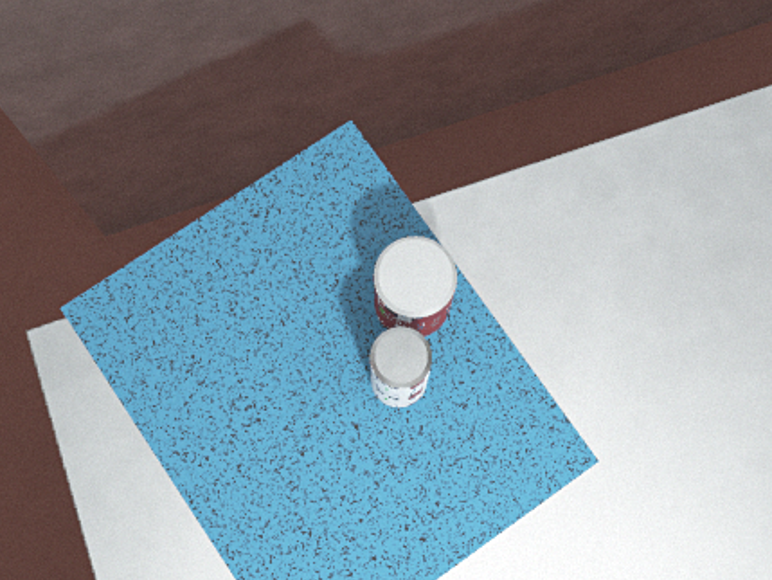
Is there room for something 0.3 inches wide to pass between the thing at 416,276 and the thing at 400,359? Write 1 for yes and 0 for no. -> 1
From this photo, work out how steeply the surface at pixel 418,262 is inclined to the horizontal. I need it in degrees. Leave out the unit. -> 0
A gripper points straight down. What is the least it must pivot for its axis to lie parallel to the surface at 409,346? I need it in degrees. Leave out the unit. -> 90
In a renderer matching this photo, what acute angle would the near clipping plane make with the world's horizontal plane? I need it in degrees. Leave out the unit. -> 13
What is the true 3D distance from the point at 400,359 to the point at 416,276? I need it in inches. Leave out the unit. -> 3.3
